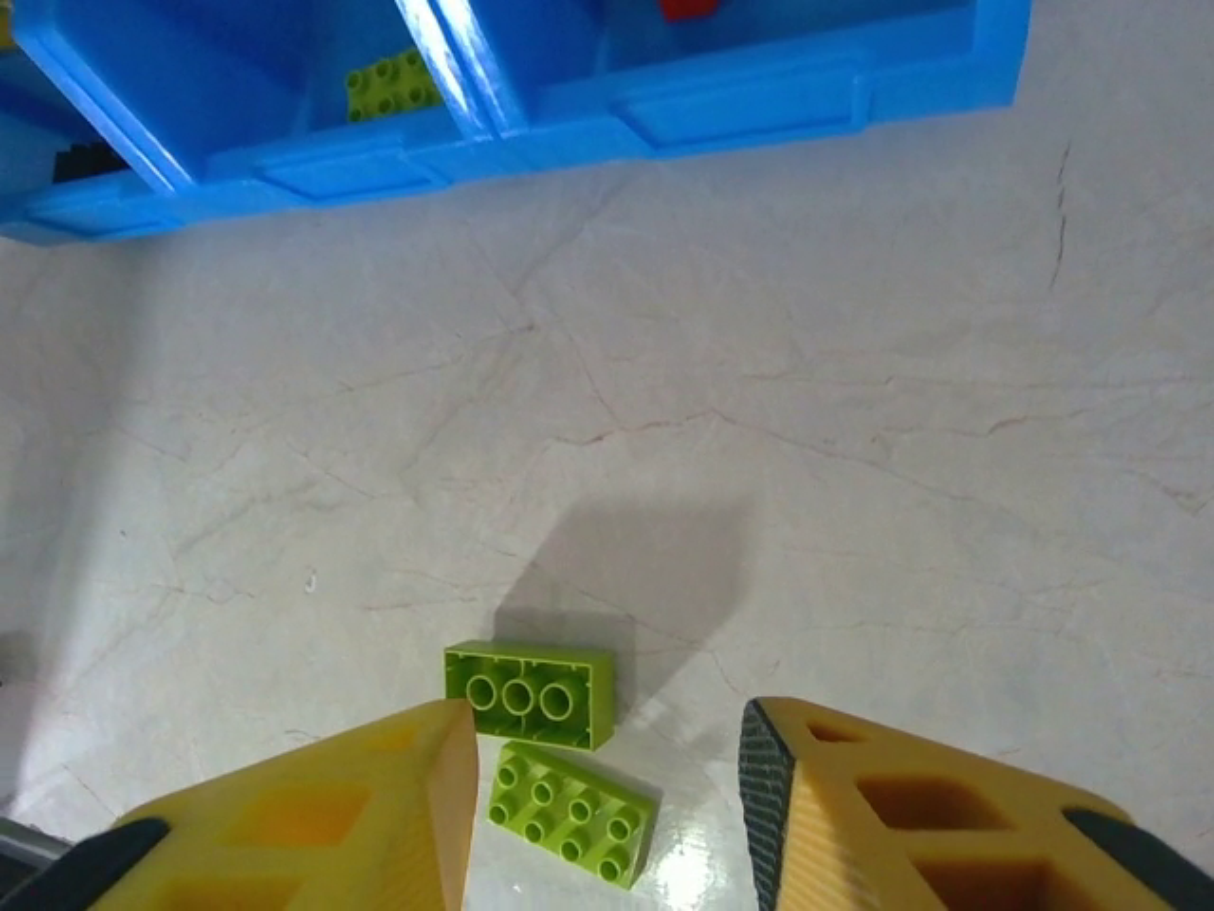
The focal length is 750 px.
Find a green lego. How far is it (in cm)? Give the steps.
Pixel: (537, 693)
Edge pixels: (447, 687), (613, 701)
Size in pixels = √((613 - 447)² + (701 - 687)²) = 167 px
Physical size ≈ 6.6 cm
Distance = focal length · physical size / size in pixels = 750 · 6.6 / 167 = 29.6 cm
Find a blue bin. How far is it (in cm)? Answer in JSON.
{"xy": [217, 95], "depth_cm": 30.6}
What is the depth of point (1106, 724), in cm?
21.9
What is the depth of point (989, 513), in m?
0.23
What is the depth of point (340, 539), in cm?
33.9
